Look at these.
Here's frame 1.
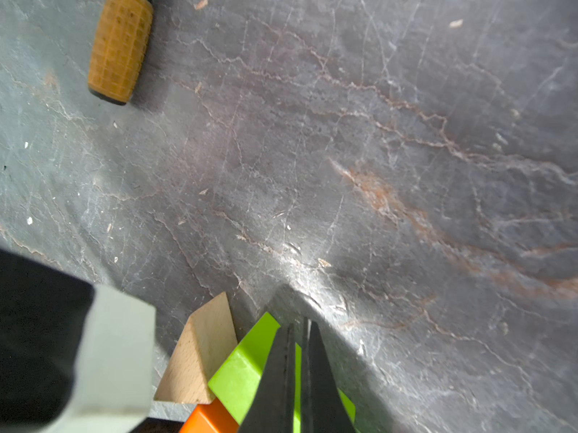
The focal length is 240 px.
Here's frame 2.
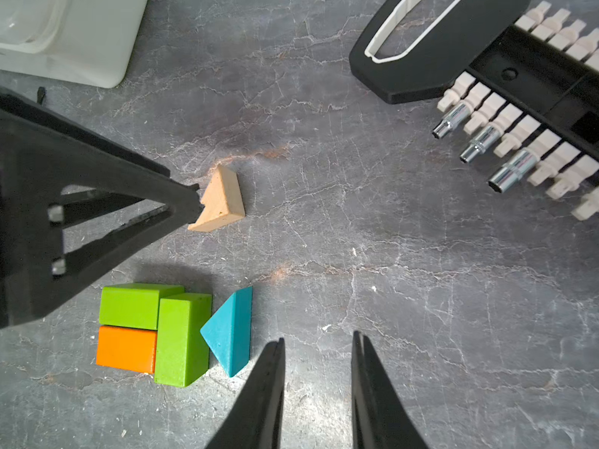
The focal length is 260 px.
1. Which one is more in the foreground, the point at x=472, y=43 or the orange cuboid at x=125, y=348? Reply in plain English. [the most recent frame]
The point at x=472, y=43 is closest.
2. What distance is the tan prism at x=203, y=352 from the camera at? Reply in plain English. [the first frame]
Roughly 4.8 inches from the viewpoint.
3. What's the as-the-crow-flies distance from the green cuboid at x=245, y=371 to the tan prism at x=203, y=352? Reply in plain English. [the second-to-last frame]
About 1.0 inches.
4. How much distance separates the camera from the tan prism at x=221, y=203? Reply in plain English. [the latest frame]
It's 8.4 inches away.
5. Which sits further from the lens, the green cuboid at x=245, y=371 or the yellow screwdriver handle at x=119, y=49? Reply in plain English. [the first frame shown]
the yellow screwdriver handle
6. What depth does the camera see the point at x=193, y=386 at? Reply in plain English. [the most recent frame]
The camera is 9.2 inches from the point at x=193, y=386.
